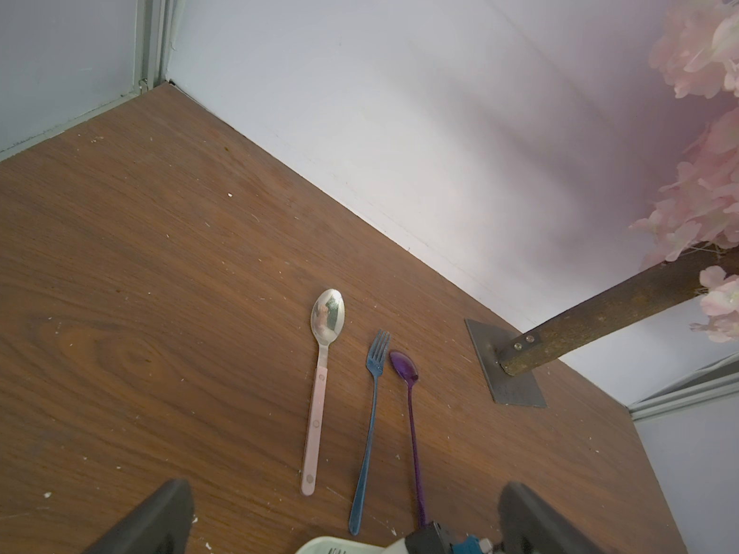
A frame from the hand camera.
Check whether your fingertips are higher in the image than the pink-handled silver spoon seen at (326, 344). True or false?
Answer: False
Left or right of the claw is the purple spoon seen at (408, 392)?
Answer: Right
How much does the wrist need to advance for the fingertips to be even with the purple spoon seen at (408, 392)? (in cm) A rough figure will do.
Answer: 26 cm
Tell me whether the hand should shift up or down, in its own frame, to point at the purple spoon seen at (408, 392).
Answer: Down
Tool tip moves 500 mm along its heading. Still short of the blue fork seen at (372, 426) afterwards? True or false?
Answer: False
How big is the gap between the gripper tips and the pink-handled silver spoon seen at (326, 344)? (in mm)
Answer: 283 mm
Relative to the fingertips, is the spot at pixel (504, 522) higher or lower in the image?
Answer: Lower
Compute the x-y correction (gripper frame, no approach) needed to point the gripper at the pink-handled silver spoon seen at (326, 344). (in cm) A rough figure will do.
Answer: Left 2 cm / down 12 cm
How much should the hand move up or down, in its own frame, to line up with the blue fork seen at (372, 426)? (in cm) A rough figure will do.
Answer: Down 19 cm
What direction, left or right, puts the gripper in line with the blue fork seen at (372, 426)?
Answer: Right
